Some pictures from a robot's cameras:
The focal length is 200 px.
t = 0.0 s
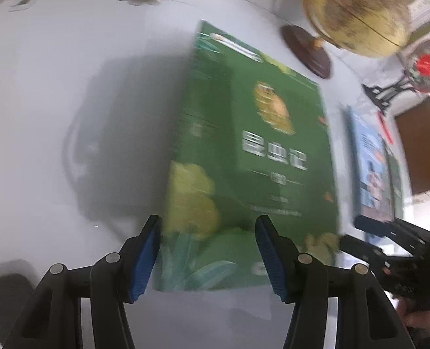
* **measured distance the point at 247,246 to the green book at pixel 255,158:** 0.06 metres
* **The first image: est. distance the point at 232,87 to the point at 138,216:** 0.12 metres
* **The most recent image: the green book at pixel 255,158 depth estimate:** 0.14 metres
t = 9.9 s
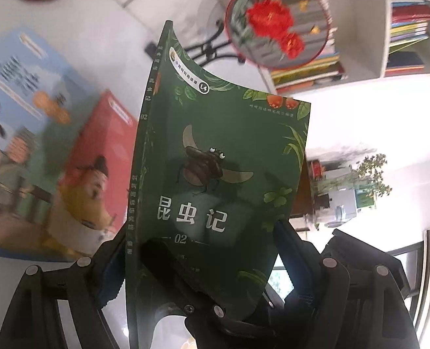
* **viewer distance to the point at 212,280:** 0.13 metres
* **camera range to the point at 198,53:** 0.37 metres
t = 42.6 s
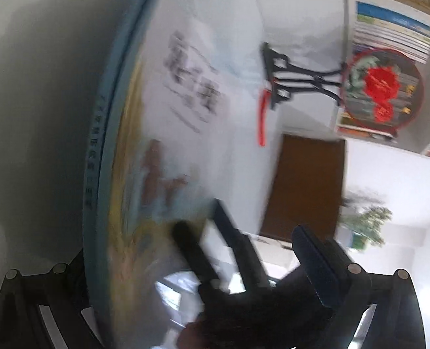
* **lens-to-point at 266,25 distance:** 0.32 metres
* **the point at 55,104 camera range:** 0.06 metres
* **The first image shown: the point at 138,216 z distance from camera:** 0.13 metres
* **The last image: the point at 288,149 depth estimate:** 0.67 metres
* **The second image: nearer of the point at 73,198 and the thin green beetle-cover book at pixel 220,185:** the thin green beetle-cover book at pixel 220,185
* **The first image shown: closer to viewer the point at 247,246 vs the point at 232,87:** the point at 247,246
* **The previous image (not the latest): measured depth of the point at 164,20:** 0.34 metres
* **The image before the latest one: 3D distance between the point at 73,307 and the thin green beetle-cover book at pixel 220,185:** 0.11 metres
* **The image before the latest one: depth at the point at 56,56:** 0.17 metres
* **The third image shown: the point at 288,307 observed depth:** 0.13 metres
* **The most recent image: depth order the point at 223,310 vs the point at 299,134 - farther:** the point at 299,134
